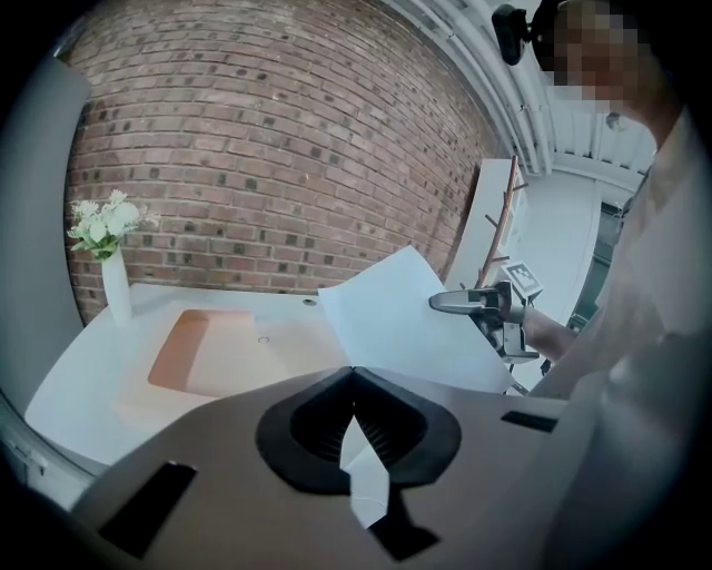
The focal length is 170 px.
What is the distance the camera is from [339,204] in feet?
2.23

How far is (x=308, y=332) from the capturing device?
506 millimetres

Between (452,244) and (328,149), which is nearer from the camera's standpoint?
(328,149)

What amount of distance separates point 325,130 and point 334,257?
21.31 inches

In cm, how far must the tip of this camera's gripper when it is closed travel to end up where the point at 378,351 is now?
11.6

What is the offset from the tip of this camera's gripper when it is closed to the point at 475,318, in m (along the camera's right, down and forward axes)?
(0.189, 0.002, 0.125)

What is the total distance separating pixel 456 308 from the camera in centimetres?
23.4

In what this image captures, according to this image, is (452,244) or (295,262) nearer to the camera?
(295,262)

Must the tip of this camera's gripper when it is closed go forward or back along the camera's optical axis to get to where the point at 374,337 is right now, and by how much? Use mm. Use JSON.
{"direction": "forward", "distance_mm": 117}

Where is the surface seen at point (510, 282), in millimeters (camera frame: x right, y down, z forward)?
(239, -4, 202)

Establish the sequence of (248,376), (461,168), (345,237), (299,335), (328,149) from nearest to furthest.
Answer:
1. (248,376)
2. (299,335)
3. (328,149)
4. (345,237)
5. (461,168)

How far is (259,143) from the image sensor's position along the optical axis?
438 millimetres

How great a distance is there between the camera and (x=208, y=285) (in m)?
0.54

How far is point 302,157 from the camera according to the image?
0.53 m

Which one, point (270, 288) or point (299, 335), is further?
point (270, 288)

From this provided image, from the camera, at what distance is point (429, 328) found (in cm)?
23.5

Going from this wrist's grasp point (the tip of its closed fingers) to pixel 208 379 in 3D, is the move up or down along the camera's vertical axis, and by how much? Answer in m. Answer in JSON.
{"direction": "down", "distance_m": 0.137}

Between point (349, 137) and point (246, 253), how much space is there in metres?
0.63

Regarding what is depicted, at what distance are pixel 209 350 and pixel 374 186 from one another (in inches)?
33.74

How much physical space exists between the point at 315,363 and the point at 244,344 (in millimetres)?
189

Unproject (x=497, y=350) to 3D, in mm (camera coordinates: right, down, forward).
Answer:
(211, 95, 192)

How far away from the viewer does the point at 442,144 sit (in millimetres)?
788

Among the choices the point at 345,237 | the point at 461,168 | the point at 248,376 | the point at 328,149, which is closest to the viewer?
the point at 248,376

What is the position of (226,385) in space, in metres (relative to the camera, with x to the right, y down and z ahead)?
(-0.252, 0.200, 0.256)

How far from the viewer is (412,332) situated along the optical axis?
9.12 inches

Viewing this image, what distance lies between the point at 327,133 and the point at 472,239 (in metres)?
1.14

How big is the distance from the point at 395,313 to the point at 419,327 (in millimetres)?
42
